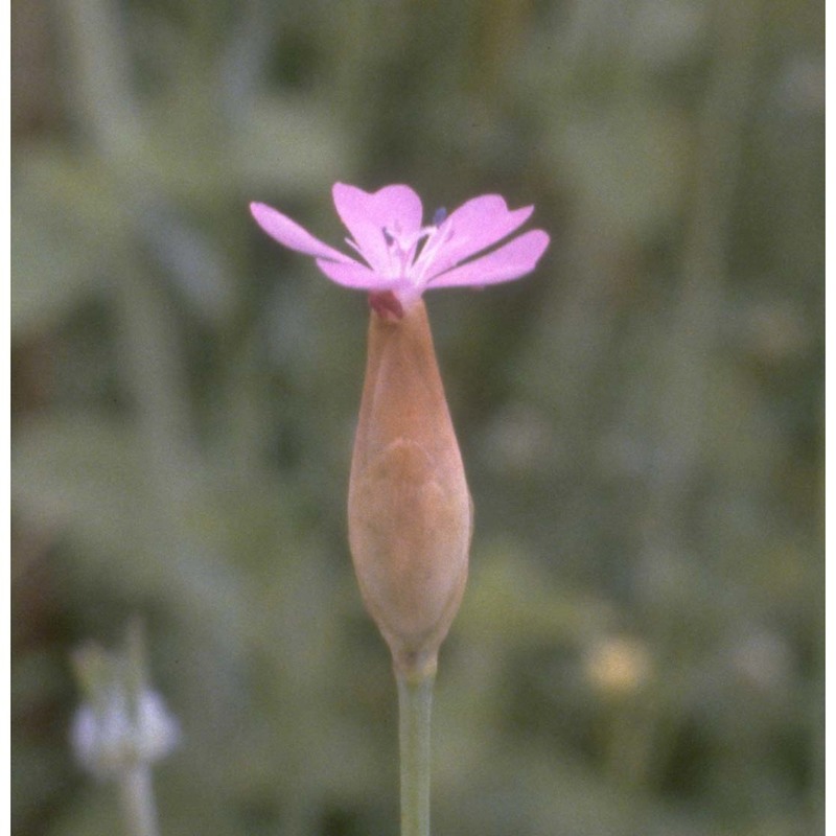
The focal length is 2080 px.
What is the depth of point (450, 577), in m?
0.079
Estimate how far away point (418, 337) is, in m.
0.075
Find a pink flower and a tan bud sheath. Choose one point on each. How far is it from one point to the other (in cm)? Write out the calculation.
Pink flower: at (413, 244), depth ≈ 7.9 cm
Tan bud sheath: at (408, 492), depth ≈ 7.7 cm
Difference across the image ≈ 0.9 cm
Depth difference = 7.9 - 7.7 = 0.2 cm
Total distance = sqrt(difference across the image^2 + depth difference^2) = sqrt(0.9^2 + 0.2^2) = 0.9 cm
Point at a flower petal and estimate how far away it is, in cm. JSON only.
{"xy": [497, 263], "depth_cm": 7.5}
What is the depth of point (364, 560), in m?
0.079
